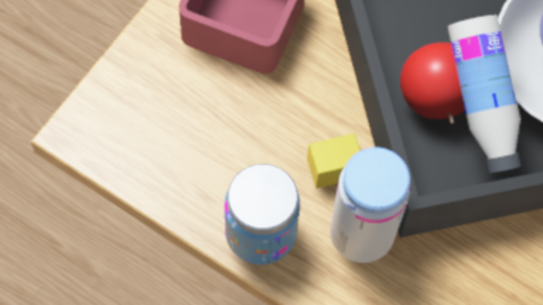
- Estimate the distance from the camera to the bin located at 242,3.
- Approx. 1306 mm.
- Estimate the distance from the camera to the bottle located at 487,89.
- Approx. 1161 mm.
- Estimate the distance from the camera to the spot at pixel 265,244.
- Approx. 1143 mm.
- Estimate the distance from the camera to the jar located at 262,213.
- Approx. 1119 mm.
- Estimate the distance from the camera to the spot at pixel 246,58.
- Approx. 1261 mm.
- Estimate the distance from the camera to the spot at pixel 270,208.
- Approx. 1121 mm.
